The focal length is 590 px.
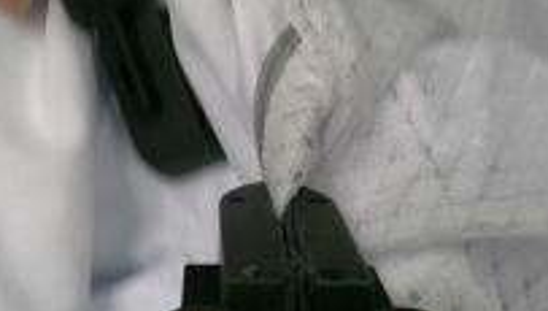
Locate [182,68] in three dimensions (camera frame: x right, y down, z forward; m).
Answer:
(-0.026, -0.024, 0.166)

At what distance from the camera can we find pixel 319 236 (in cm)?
8.9

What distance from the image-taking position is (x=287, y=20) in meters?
0.152

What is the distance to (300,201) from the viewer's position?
107 mm

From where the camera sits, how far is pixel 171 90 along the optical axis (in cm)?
16.6

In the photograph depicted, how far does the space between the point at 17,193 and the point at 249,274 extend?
114 millimetres

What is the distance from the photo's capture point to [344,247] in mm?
86

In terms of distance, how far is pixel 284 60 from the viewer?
144 millimetres

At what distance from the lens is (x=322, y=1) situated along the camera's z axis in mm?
154

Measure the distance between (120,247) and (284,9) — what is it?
8.8 cm

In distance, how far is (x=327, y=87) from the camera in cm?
14.6

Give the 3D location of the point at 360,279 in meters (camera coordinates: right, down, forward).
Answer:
(0.011, 0.016, 0.077)

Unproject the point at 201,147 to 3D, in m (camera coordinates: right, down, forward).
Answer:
(-0.021, -0.002, 0.168)

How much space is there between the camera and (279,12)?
0.154m

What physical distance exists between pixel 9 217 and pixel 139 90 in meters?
0.054
